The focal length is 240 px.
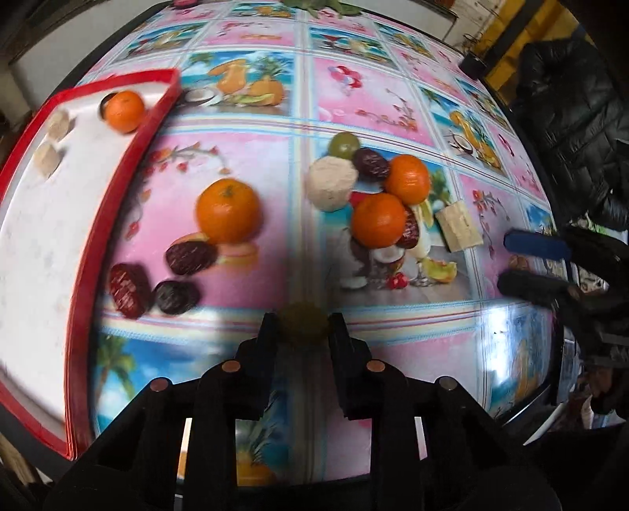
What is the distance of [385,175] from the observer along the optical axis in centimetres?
14.1

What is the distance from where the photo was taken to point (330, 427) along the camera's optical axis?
11.4 centimetres

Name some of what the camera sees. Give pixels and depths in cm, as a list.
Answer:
- small olive-green fruit (303, 320): 11.4 cm
- red tray (125, 157): 11.0 cm

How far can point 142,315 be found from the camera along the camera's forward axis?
11.4 cm

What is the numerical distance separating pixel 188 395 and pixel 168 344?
58mm

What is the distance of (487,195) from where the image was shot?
0.20 m

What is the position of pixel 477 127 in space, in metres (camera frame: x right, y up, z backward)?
(0.255, 0.190, -0.247)

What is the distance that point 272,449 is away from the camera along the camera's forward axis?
105 mm

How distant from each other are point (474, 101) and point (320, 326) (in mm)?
464

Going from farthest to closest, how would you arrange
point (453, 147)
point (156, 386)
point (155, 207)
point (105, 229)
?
point (453, 147), point (155, 207), point (105, 229), point (156, 386)

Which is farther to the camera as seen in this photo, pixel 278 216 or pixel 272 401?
pixel 278 216

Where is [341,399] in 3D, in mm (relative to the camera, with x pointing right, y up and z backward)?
(14, -51, -75)

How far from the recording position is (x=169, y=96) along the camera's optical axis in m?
0.14

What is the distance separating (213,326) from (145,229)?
0.248 feet

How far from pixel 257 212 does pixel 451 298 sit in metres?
0.15

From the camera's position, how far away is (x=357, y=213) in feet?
0.45

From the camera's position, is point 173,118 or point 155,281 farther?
point 173,118

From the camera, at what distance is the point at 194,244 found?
11.8cm
